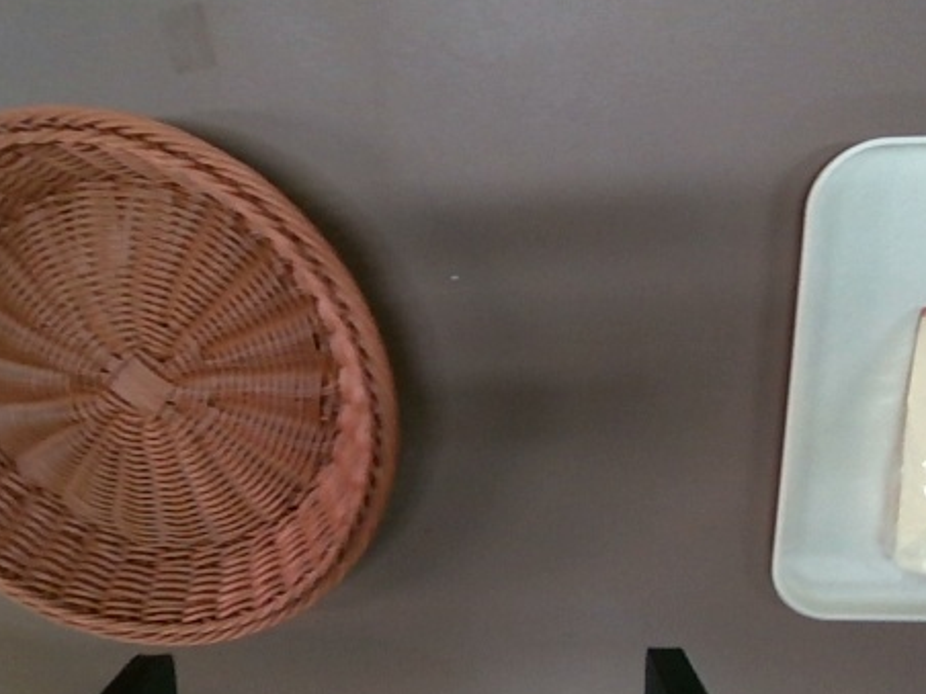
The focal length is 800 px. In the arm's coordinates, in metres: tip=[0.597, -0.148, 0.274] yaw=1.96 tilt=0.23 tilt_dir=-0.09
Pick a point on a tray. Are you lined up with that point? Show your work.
Tray: pixel (869, 279)
Where the gripper would land: (492, 286)
Error right in the image ~ 0.187 m
Error up in the image ~ 0.009 m
Image right, in the arm's axes = (cos(yaw), sin(yaw)) = (cos(1.96), sin(1.96)) = (-0.379, 0.925)
Image up, in the arm's axes = (-sin(yaw), cos(yaw)) = (-0.925, -0.379)
Move = error right * image right + error up * image up = 0.187 * (-0.379, 0.925) + 0.009 * (-0.925, -0.379) = (-0.079, 0.170) m
New position = tip + move = (0.597, -0.148) + (-0.079, 0.170) = (0.518, 0.022) m
Distance to move = sqrt((-0.079)**2 + 0.170**2) = 0.187 m
Lined up (within 0.02 m)? 0.187 >= 0.02, so no
